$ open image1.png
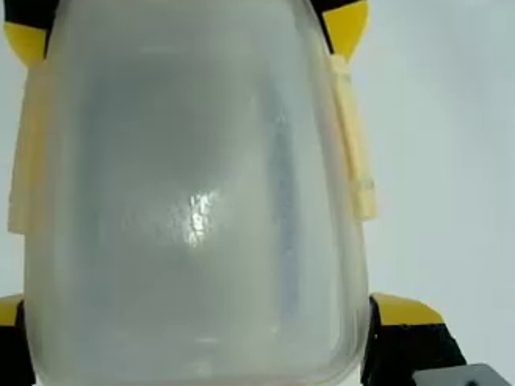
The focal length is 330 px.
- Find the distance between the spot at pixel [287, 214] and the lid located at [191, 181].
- 32 mm
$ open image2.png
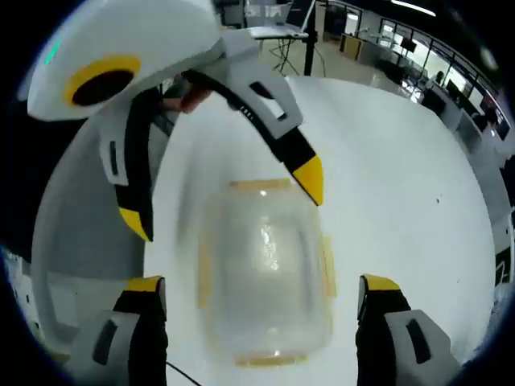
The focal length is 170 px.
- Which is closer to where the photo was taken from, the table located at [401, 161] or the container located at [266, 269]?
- The container
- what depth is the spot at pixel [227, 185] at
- 257 mm
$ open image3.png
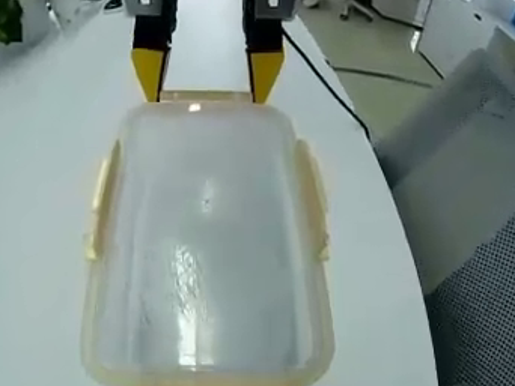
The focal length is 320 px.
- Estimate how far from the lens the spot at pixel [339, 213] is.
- 282 mm
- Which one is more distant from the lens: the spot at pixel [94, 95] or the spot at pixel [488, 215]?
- The spot at pixel [94, 95]
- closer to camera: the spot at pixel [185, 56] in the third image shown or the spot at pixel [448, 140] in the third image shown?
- The spot at pixel [448, 140] in the third image shown
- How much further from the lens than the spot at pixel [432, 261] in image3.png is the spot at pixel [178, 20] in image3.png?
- 244 mm
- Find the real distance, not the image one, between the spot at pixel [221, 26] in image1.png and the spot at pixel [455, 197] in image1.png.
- 193 mm
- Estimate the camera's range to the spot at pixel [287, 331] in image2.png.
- 163 mm
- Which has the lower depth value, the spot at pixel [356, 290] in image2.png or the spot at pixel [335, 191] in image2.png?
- The spot at pixel [356, 290] in image2.png
